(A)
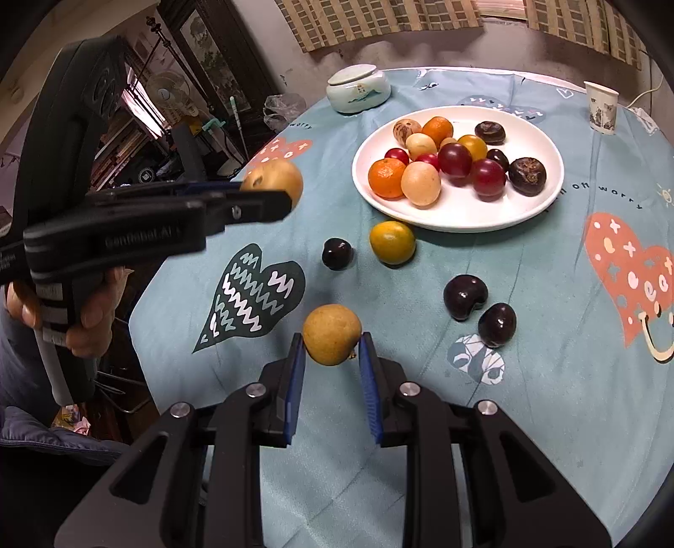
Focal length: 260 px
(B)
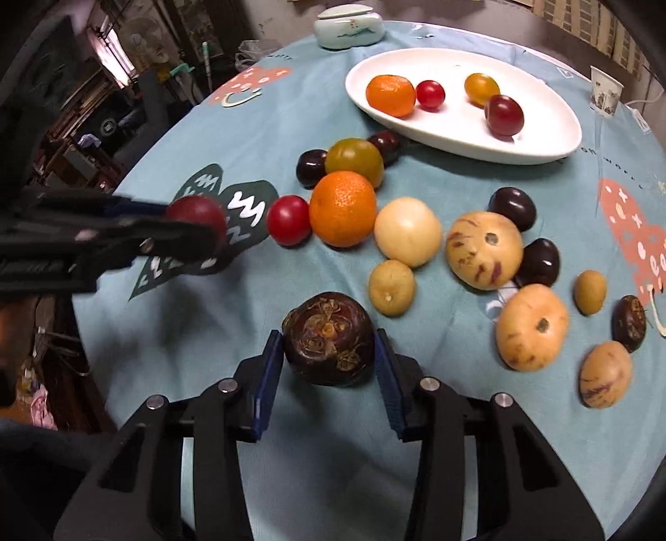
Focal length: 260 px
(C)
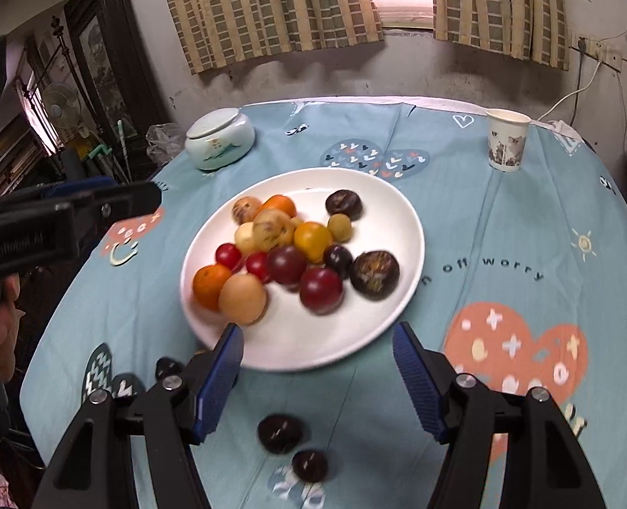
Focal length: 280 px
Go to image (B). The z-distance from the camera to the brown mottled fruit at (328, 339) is 11 cm.
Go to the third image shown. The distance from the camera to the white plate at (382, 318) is 21 cm.
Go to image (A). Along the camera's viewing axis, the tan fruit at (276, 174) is 15 cm out.
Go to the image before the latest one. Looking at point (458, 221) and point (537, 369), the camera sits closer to point (537, 369).
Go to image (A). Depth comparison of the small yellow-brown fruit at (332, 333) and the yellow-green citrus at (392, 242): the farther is the yellow-green citrus.
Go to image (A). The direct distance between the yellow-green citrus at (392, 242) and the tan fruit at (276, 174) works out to 11 cm.
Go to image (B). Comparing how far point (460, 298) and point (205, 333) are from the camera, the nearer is point (460, 298).
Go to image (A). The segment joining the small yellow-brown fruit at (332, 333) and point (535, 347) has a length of 16 cm.
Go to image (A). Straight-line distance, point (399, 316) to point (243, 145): 178 cm.
